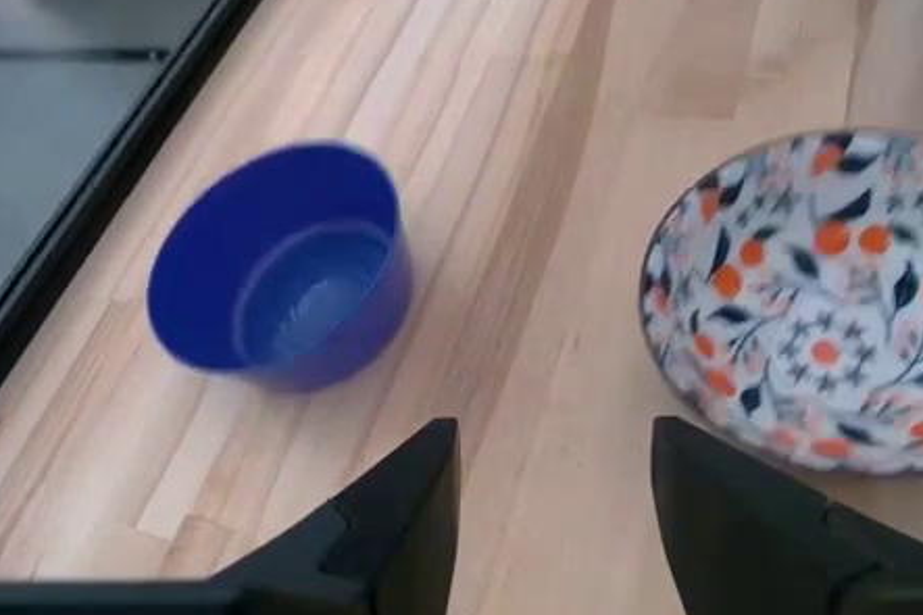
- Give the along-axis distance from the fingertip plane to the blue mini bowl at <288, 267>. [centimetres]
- 23.3 centimetres.
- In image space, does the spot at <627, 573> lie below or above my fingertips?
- The spot at <627, 573> appears below the fingertips in the picture.
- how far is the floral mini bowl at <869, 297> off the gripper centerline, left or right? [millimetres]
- 121 millimetres right, more or less.
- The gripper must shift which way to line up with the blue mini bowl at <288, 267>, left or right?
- Going by the photo, left.
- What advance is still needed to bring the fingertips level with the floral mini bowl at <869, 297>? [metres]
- 0.133 metres or so.
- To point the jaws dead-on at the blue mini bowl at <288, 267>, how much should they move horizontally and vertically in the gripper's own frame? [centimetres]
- The gripper should go 11.7 centimetres left and 2.8 centimetres down.
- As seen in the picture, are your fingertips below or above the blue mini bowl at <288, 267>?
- The fingertips appear below the blue mini bowl at <288, 267> in the picture.
